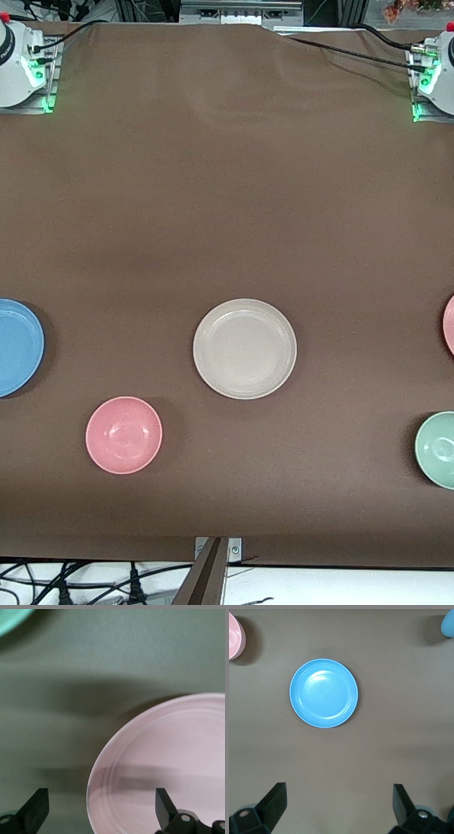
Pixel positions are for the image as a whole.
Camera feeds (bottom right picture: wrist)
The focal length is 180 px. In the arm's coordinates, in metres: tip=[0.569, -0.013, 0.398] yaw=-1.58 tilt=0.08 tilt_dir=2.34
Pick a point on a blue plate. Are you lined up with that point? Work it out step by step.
Blue plate: pixel (323, 693)
Spot straight below the gripper: (356, 719)
Gap right in the picture ≈ -0.096 m
Gap up in the picture ≈ 0.077 m
Picture right, in the arm's axes = (cos(yaw), sin(yaw)) = (cos(-1.58), sin(-1.58)) = (-0.009, -1.000)
Picture up, in the arm's axes = (-sin(yaw), cos(yaw)) = (1.000, -0.009)
Move = gap right * picture right + gap up * picture up = -0.096 * (-0.009, -1.000) + 0.077 * (1.000, -0.009) = (0.078, 0.095) m
Target = tip + move = (0.569, -0.013) + (0.078, 0.095) = (0.647, 0.082) m
Distance to move = sqrt(0.078^2 + 0.095^2) = 0.123 m
Lined up (within 0.02 m)? 0.123 >= 0.02, so no
